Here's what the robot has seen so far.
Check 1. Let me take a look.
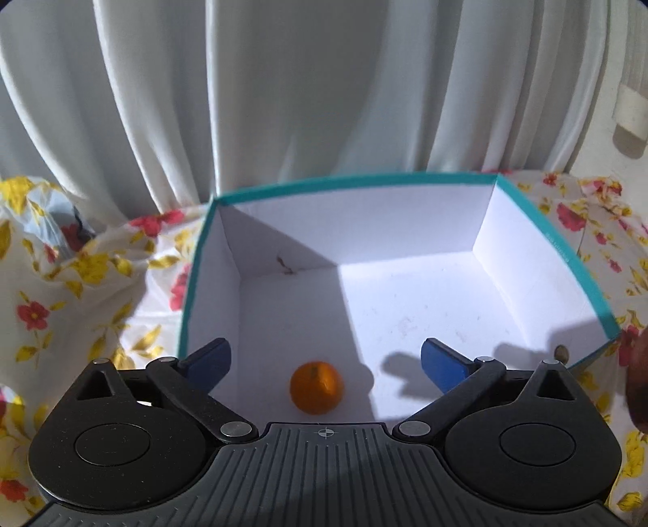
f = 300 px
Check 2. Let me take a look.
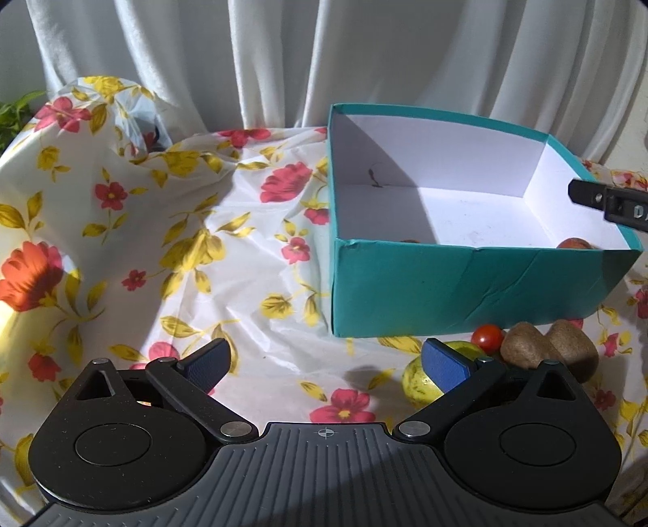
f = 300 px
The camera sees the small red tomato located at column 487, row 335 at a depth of 8.4 inches.
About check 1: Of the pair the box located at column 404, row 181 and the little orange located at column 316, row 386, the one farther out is the box.
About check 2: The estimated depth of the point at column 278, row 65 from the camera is 14.2 inches.
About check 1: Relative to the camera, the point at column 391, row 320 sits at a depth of 11.2 inches.
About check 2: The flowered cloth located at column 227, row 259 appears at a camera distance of 11.4 inches.
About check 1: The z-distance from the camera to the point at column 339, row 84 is 13.8 inches.
